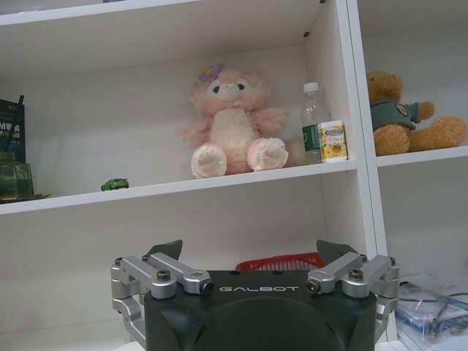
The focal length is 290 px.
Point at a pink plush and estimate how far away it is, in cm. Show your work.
Position in the image: (228, 99)
Endpoints: (198, 123), (286, 112)
Size in pixels = √((286 - 198)² + (123 - 112)²) = 89 px
True size ≈ 20.0 cm
Distance from the camera = focal length · true size / size in pixels = 290 · 20.0 / 89 = 65.2 cm
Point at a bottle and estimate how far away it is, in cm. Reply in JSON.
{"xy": [314, 111], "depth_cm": 62.4}
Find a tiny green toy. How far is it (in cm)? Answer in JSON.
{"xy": [118, 183], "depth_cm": 61.5}
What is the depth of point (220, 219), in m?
0.769
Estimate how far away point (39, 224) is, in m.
0.770
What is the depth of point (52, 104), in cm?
76.4
